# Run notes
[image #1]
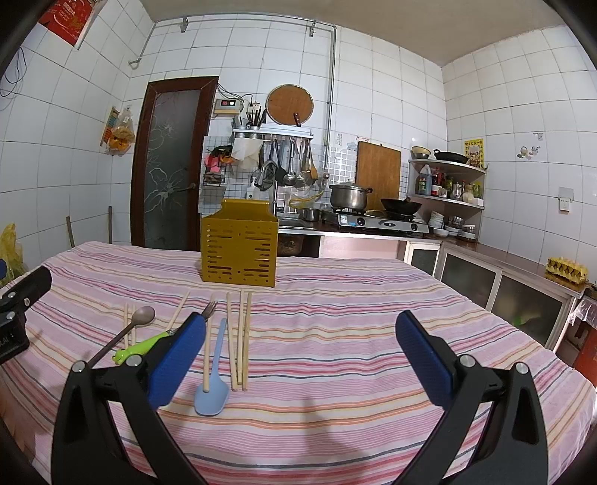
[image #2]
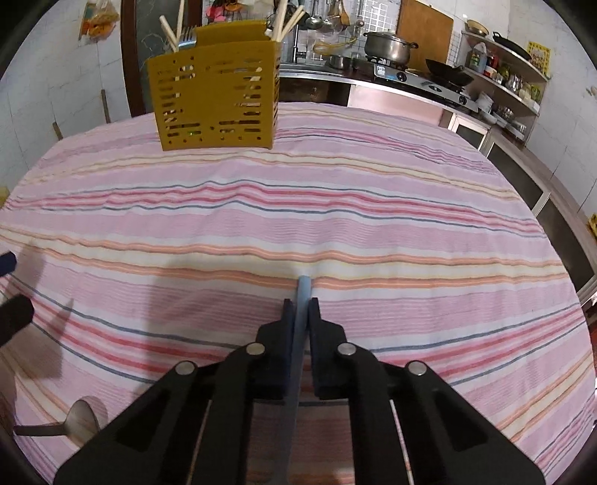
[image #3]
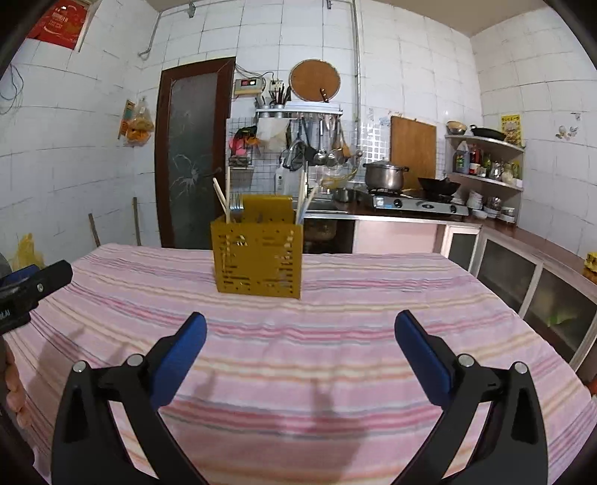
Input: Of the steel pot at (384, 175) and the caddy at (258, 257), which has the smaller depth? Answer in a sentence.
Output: That would be the caddy.
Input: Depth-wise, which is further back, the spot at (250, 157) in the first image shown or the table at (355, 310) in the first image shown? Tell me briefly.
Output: the spot at (250, 157) in the first image shown
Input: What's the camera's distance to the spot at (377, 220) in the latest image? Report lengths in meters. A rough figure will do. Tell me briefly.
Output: Roughly 1.1 m from the viewpoint.
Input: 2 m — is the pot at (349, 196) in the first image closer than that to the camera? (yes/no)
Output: yes
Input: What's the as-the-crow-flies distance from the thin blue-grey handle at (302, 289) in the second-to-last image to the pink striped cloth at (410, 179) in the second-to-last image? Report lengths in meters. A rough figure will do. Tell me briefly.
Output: Around 0.2 m.
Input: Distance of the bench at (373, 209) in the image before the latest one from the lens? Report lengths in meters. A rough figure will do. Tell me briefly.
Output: Roughly 0.2 m.
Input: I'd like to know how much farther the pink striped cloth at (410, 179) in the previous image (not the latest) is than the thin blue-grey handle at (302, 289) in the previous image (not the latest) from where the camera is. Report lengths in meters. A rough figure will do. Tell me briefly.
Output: 0.1 m more distance.
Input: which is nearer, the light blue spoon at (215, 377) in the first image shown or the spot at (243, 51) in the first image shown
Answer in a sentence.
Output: Pretty sure it's the light blue spoon at (215, 377) in the first image shown.
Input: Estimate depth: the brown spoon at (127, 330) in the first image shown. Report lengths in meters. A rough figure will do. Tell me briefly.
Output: Depth: 0.2 m.
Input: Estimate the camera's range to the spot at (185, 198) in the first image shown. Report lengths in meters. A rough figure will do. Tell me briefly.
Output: Approximately 1.6 m.
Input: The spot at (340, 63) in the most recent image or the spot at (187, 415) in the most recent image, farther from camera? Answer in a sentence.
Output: The spot at (340, 63) in the most recent image is deeper.
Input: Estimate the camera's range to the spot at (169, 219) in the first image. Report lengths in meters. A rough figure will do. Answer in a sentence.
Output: I'd say 1.6 m.
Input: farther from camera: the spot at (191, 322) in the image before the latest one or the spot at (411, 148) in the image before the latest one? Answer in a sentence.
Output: I'd go with the spot at (411, 148) in the image before the latest one.
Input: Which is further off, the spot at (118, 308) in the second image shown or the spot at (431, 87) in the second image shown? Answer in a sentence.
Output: That's the spot at (431, 87) in the second image shown.
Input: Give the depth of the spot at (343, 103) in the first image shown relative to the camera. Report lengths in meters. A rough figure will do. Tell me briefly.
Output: Roughly 1.6 m.
